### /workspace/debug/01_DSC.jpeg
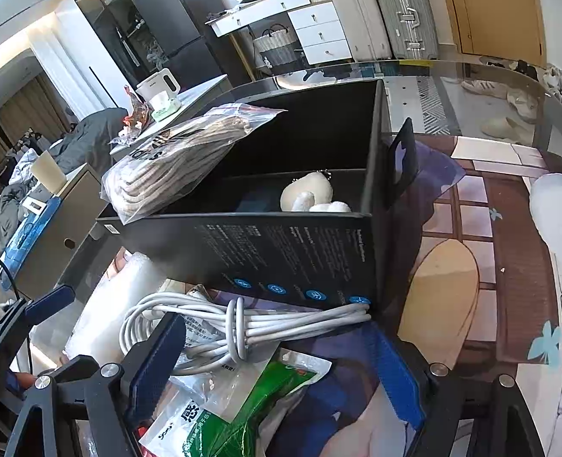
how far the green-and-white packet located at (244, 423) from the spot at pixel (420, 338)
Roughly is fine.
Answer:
89 mm
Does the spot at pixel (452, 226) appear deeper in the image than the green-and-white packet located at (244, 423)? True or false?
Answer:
true
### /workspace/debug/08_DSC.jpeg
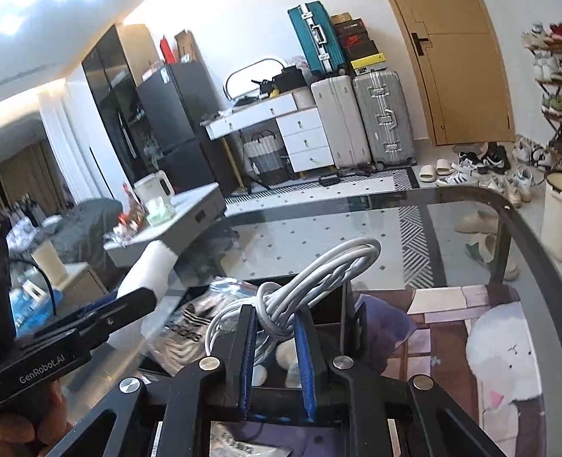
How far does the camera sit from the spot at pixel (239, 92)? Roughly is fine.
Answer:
2270 mm
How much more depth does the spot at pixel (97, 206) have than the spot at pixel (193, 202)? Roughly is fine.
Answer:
436 mm
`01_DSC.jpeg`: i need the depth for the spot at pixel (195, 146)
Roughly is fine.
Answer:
136 mm
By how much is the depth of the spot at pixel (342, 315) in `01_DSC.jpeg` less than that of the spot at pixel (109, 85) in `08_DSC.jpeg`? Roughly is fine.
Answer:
2124 mm
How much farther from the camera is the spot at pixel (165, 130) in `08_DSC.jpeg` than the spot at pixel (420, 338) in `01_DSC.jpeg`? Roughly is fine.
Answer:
2182 mm
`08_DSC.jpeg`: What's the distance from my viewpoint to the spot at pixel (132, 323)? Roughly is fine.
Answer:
156 mm
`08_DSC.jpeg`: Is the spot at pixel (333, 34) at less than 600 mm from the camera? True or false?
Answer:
false
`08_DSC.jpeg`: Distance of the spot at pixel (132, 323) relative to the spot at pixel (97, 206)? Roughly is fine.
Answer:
2165 mm
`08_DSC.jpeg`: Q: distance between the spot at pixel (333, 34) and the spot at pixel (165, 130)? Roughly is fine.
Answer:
1752 mm
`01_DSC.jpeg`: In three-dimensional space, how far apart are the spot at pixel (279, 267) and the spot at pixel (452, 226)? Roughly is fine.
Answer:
112 mm
